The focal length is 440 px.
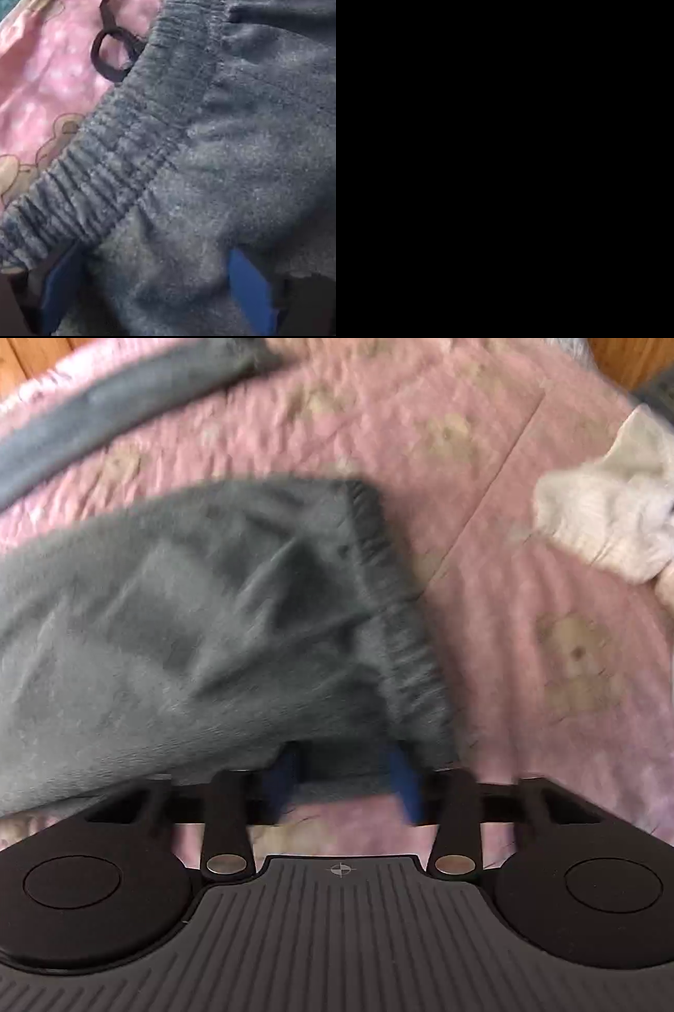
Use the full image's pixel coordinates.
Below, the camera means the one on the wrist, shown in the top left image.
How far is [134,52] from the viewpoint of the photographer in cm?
20.5

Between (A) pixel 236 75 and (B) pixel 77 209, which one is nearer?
(B) pixel 77 209

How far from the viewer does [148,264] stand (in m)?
0.156

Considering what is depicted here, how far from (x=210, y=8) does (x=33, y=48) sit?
0.093m

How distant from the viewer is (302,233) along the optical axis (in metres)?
0.177

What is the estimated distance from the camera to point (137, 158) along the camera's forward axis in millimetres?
173

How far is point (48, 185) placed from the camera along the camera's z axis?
0.528ft

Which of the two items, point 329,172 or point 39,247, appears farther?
point 329,172

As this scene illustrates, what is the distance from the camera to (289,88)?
0.668 feet

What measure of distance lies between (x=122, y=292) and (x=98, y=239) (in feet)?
0.070

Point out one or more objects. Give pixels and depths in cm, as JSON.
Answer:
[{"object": "pink bear-print sheet", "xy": [35, 82], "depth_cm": 19.3}, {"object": "black drawstring", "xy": [117, 29], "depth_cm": 20.9}]

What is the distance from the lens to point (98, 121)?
177 mm

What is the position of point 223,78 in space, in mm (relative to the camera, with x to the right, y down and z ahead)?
(26, -41, 199)

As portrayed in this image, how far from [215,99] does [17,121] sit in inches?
3.43

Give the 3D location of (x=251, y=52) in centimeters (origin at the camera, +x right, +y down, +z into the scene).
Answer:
(4.2, -5.8, 21.5)

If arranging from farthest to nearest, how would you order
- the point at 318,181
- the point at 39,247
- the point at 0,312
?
the point at 318,181
the point at 39,247
the point at 0,312

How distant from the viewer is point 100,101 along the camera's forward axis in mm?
194

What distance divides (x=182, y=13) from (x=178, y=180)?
0.305 feet
